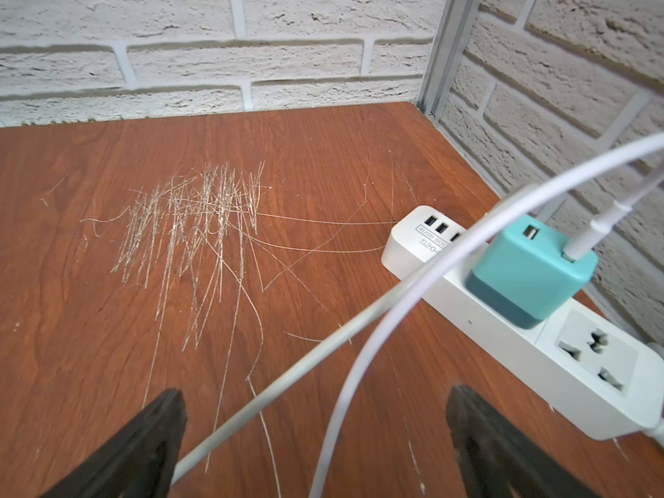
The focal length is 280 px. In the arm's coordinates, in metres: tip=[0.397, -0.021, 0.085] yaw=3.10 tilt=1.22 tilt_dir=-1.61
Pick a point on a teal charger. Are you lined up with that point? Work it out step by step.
Teal charger: pixel (524, 276)
Spot straight below the gripper: (317, 449)
Gap right in the image ~ 0.111 m
Gap up in the image ~ 0.066 m
Image right, in the arm's axes = (cos(yaw), sin(yaw)) = (cos(3.10), sin(3.10)) = (-0.999, 0.042)
Image up, in the arm's axes = (-sin(yaw), cos(yaw)) = (-0.042, -0.999)
Move = gap right * image right + gap up * image up = 0.111 * (-0.999, 0.042) + 0.066 * (-0.042, -0.999) = (-0.114, -0.061) m
Target = tip + move = (0.397, -0.021) + (-0.114, -0.061) = (0.283, -0.082) m
Length of the move = sqrt((-0.114)**2 + (-0.061)**2) = 0.129 m
Lined up (within 0.02 m)? 0.129 >= 0.02, so no
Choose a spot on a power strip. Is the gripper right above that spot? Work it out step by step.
Power strip: pixel (580, 358)
Spot straight below the gripper: (317, 449)
Gap right in the image ~ 0.150 m
Gap up in the image ~ 0.039 m
Image right, in the arm's axes = (cos(yaw), sin(yaw)) = (cos(3.10), sin(3.10)) = (-0.999, 0.042)
Image up, in the arm's axes = (-sin(yaw), cos(yaw)) = (-0.042, -0.999)
Move = gap right * image right + gap up * image up = 0.150 * (-0.999, 0.042) + 0.039 * (-0.042, -0.999) = (-0.151, -0.033) m
Target = tip + move = (0.397, -0.021) + (-0.151, -0.033) = (0.246, -0.054) m
Length of the move = sqrt((-0.151)**2 + (-0.033)**2) = 0.155 m
Lined up (within 0.02 m)? 0.155 >= 0.02, so no
